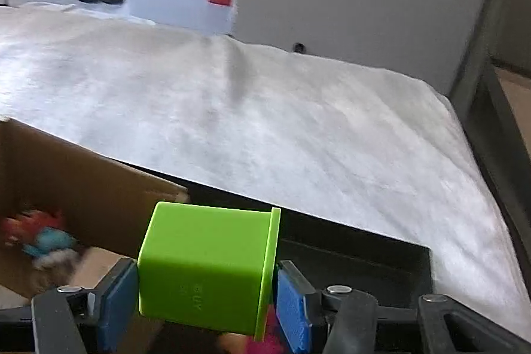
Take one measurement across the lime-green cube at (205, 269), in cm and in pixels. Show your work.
Real span ≈ 3.8 cm
Opposite edges: (200, 327), (211, 207)
Span in pixels = √((211 − 200)² + (327 − 207)²) = 121 px
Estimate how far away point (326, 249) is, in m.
0.368
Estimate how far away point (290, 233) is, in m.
0.371
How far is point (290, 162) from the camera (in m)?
0.479
